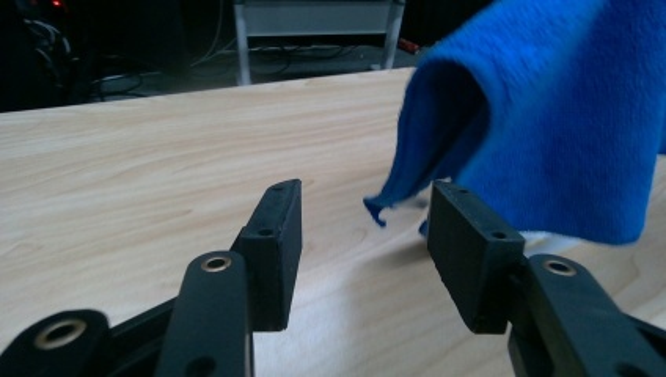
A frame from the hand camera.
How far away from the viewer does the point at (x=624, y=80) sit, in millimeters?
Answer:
145mm.
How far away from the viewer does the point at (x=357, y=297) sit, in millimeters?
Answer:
216mm.
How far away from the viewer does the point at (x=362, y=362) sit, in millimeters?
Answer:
189mm.
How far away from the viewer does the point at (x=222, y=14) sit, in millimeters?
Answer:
1677mm.
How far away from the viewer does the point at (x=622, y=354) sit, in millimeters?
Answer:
48mm.
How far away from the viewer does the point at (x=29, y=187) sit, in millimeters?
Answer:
256mm.
